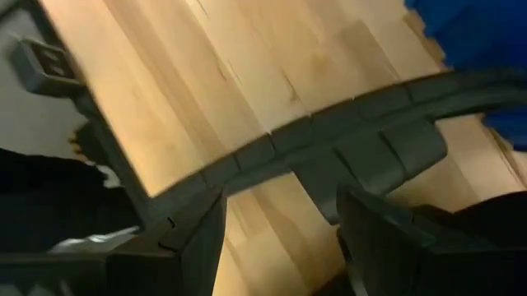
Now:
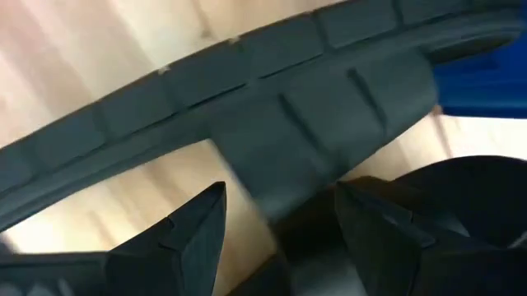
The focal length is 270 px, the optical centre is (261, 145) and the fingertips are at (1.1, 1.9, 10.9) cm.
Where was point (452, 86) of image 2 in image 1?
[512, 127]
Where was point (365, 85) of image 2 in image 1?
[388, 141]
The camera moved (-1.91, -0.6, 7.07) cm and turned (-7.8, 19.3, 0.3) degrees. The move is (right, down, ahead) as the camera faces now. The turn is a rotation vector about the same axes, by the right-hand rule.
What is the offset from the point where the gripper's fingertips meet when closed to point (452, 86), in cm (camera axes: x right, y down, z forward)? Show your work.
Match in image 1: (512, 127)
Lens distortion: small
With the camera's turn undone = (512, 127) rotated by (7.8, -19.3, -0.3) degrees = (381, 96)
Parallax in x = 381 − 452 = -71 px
Pixels from centre = 381 − 261 = 120 px
Depth = (focal length × move right − pixels from centre × move ahead) ÷ parallax = (270 × (-1.91) − 120 × 7.07) ÷ (-71) = (-515.7 − 848.4) ÷ (-71) = -1364.1 ÷ (-71) = 19.2 cm
Right of the camera ≈ 13.8 cm
Down from the camera ≈ -4.3 cm
Offset = (right, down, depth) − fingertips = (13.8, -4.3, 19.2) − (1.1, 1.9, 10.9) = (12.7, -6.2, 8.3) cm
Would the fingertips close on that exact spot? no
